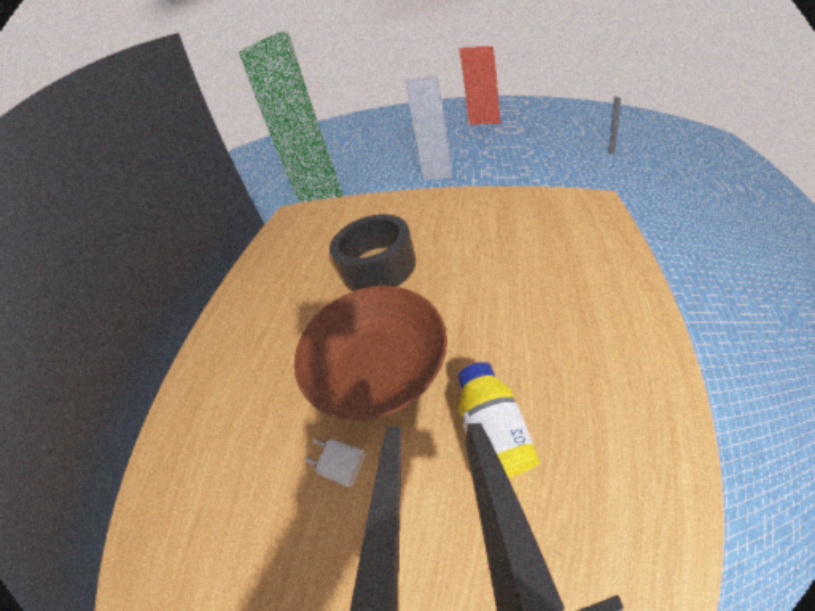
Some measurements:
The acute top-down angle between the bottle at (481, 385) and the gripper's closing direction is 79 deg.
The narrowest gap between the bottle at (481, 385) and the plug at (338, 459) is 8.5 cm.
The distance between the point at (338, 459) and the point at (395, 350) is 11.9 cm.
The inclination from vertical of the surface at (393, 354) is 90 deg.
